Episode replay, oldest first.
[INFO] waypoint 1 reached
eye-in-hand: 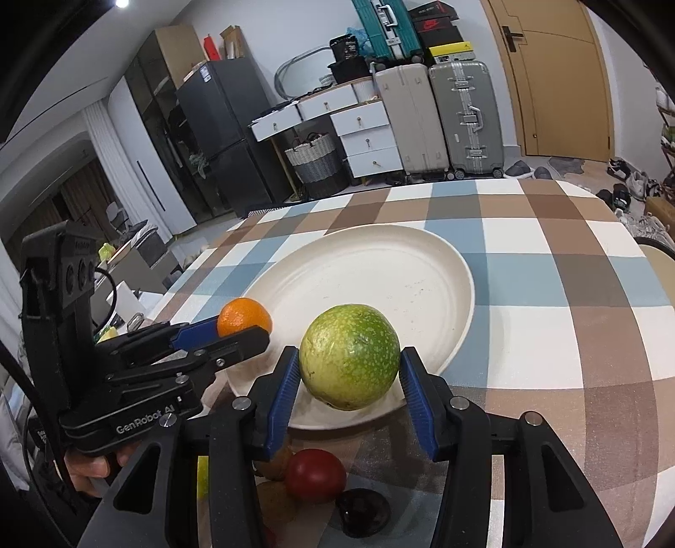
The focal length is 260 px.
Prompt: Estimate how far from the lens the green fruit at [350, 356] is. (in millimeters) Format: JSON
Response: {"result_mm": 97}

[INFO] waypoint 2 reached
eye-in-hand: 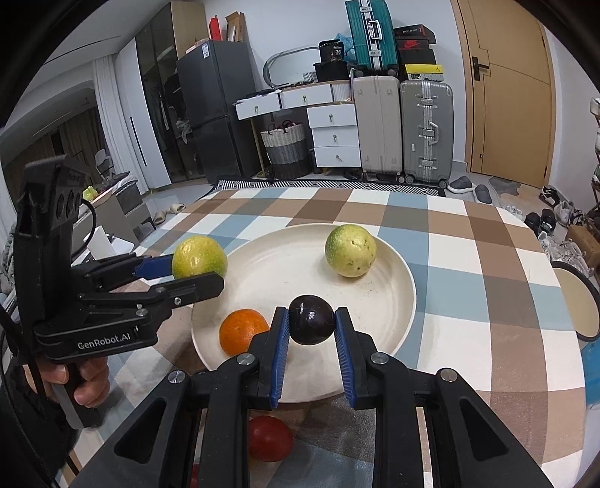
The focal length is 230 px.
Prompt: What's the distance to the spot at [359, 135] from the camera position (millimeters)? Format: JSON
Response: {"result_mm": 1389}

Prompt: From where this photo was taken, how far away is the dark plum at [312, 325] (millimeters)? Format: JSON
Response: {"result_mm": 111}

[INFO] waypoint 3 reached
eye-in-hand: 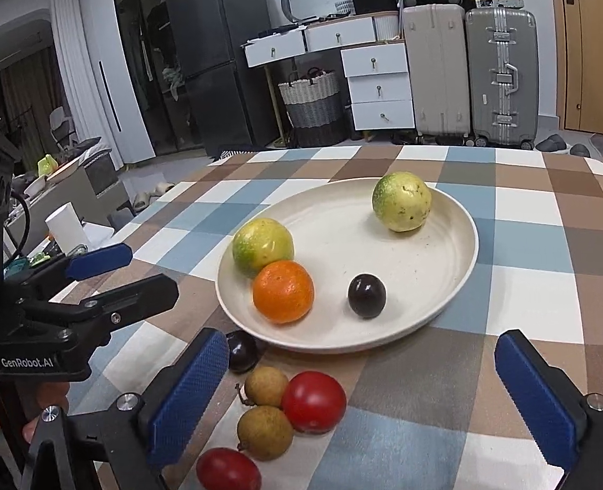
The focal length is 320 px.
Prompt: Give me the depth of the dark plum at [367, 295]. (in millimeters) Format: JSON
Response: {"result_mm": 190}

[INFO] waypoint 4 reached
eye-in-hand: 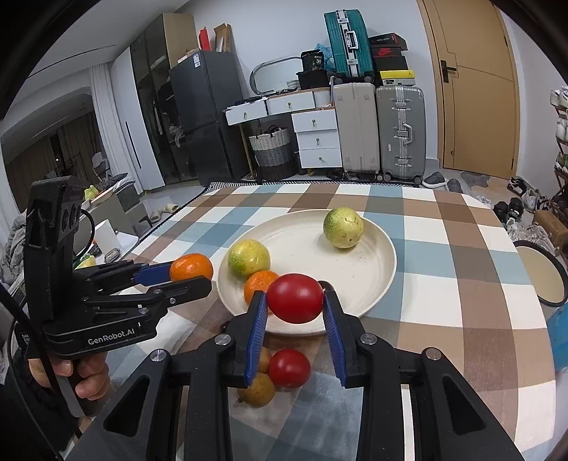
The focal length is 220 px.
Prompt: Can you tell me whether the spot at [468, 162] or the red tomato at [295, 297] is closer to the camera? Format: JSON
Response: {"result": "red tomato at [295, 297]"}

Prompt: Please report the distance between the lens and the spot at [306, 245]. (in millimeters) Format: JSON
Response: {"result_mm": 285}

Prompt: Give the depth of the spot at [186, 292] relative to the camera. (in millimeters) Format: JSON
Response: {"result_mm": 157}

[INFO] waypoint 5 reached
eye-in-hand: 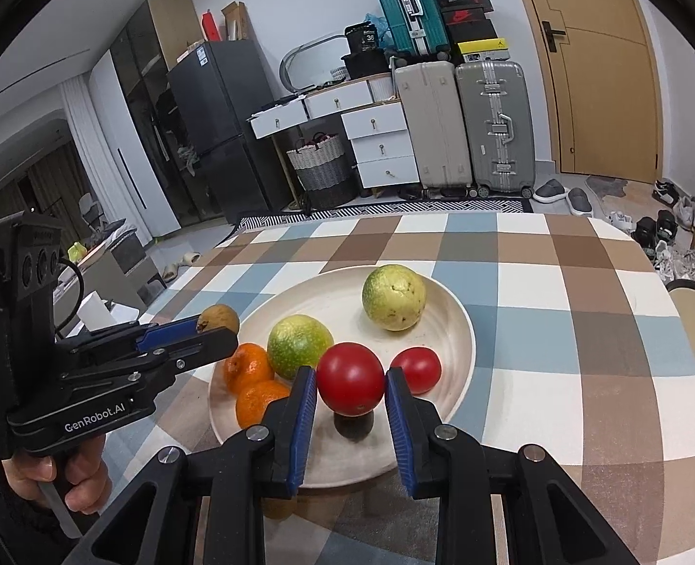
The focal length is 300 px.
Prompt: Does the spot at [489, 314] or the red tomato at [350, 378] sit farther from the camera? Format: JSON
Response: {"result": "spot at [489, 314]"}

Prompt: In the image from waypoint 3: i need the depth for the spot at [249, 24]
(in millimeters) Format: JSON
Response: {"result_mm": 1782}

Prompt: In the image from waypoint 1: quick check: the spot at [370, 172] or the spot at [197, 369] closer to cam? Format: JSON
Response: {"result": "spot at [197, 369]"}

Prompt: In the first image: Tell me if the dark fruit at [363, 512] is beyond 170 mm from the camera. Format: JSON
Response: {"result": false}

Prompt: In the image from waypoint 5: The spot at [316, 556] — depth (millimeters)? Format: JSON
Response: {"result_mm": 109}

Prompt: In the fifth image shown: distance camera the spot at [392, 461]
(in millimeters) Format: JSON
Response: {"result_mm": 130}

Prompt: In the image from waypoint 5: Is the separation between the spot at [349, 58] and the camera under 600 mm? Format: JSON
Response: {"result": false}

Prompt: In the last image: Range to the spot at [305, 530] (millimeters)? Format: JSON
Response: {"result_mm": 123}

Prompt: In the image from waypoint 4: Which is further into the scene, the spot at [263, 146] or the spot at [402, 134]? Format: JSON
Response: {"result": "spot at [263, 146]"}

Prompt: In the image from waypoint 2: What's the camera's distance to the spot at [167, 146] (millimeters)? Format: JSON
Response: {"result_mm": 2122}

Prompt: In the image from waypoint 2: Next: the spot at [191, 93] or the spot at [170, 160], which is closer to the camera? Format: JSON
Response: {"result": "spot at [191, 93]"}

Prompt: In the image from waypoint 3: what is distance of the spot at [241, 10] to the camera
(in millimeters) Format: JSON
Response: {"result_mm": 1699}

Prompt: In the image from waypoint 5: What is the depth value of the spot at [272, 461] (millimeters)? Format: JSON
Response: {"result_mm": 69}

